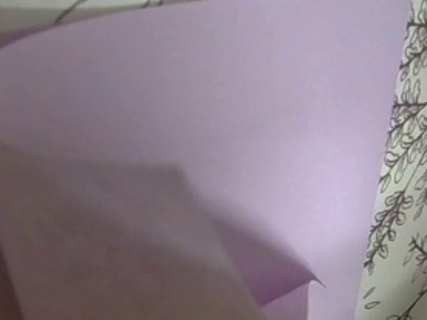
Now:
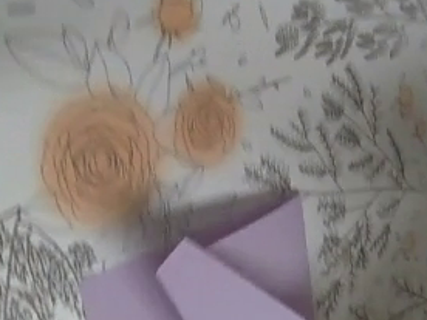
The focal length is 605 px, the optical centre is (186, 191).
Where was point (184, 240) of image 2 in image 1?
moved
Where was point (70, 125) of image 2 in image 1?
out of view
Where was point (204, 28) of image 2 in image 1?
out of view
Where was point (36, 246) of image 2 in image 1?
out of view
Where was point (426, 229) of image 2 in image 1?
out of view
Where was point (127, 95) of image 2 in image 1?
out of view
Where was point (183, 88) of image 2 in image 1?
out of view
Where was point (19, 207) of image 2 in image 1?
out of view
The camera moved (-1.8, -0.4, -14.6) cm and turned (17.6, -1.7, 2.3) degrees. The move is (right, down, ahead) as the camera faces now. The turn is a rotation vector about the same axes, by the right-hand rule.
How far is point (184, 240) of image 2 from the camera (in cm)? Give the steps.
In image 1: it moved, so can't triangulate
Depth ~ 19.9 cm
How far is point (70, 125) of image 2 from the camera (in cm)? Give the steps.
In image 1: out of view, so can't triangulate
Depth ~ 17.3 cm
